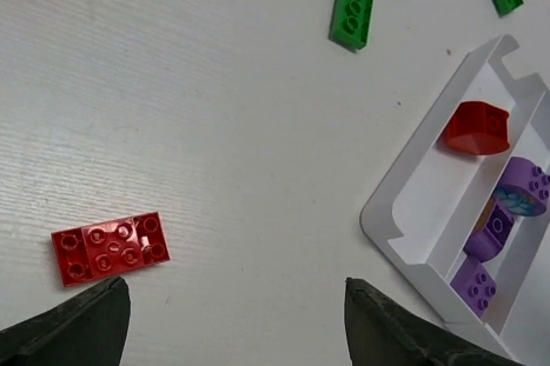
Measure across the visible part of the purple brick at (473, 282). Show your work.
Actual span ≈ 3.7 cm
Endpoints: (460, 268), (489, 301)
Apparent span = sqrt((489 - 460)^2 + (301 - 268)^2) = 44 px
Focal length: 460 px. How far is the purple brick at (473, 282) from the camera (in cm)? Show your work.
Depth = focal length * actual span / apparent span = 460 * 3.7 / 44 = 38.7 cm
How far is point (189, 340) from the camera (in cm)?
30.5
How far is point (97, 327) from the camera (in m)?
0.119
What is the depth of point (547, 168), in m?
0.510
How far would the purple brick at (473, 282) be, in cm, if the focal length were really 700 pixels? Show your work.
Depth = focal length * actual span / apparent span = 700 * 3.7 / 44 = 58.9 cm
